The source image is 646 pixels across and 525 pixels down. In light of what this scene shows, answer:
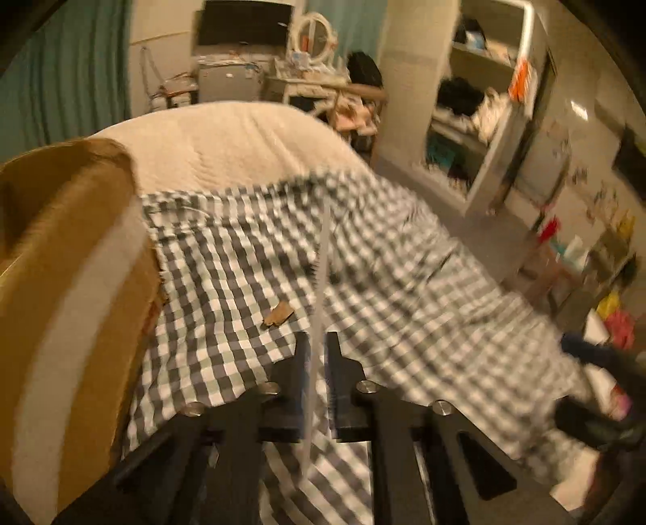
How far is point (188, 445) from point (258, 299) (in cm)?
18.6

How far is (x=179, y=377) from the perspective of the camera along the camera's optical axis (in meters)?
0.161

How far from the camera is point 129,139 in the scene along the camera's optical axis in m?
0.297

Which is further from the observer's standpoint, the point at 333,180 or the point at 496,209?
the point at 496,209

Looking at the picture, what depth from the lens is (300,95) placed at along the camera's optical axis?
148.2cm

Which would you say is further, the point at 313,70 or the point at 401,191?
the point at 313,70

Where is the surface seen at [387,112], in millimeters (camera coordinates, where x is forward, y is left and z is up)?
(1995, -730, 1619)

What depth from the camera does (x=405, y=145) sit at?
2028mm

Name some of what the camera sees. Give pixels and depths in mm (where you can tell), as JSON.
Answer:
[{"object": "clear plastic comb", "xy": [321, 282]}, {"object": "checked bed cover", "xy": [250, 282], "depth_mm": 240}]

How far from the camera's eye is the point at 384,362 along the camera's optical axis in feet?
0.656

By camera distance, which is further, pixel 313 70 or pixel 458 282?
pixel 313 70

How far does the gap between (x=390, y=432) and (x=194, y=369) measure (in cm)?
16.2

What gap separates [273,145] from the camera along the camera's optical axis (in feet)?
1.114

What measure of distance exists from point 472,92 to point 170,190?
223.8 centimetres

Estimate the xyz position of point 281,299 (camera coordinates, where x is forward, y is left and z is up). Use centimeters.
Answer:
(23.8, 3.1, -2.2)

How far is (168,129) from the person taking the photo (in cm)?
32.9

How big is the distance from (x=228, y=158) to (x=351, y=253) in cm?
22.6

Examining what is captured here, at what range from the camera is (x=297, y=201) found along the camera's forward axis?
304 millimetres
